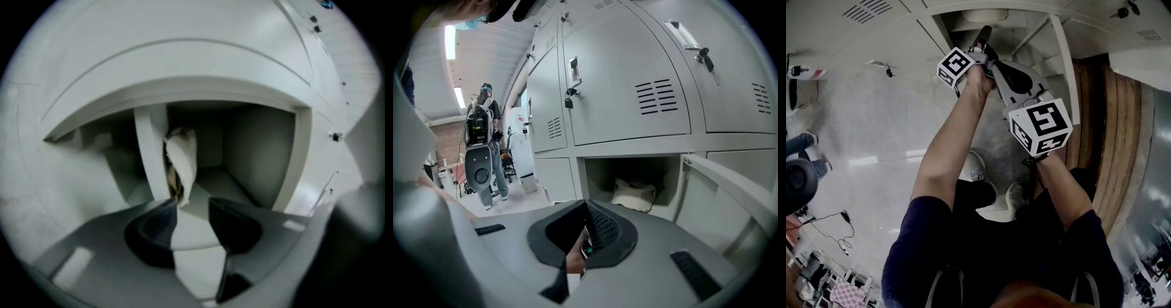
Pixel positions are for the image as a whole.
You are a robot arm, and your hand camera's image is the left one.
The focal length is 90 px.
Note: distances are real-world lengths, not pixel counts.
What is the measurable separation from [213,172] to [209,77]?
427mm

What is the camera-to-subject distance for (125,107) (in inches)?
2.85

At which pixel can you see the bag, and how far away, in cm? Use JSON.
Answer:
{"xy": [181, 157], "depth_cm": 14.1}

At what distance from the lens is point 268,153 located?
0.178m

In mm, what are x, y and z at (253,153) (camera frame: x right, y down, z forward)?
(175, -1, 238)

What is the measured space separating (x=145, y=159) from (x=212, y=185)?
29.8cm

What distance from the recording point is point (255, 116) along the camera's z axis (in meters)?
0.208

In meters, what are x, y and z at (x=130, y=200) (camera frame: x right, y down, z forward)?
(-0.230, 0.169, 0.272)

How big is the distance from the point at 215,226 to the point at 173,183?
10.7 cm

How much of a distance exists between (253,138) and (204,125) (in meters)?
0.256

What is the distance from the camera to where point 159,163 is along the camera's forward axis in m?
0.123

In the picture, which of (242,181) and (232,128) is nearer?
(242,181)

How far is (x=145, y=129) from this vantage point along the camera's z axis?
3.88 inches

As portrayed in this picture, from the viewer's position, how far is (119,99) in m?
0.058

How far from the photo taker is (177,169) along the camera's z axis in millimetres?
133

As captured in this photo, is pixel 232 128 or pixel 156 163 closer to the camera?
pixel 156 163

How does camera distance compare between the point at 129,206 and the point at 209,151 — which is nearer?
the point at 129,206

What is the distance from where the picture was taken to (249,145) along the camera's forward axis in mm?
252
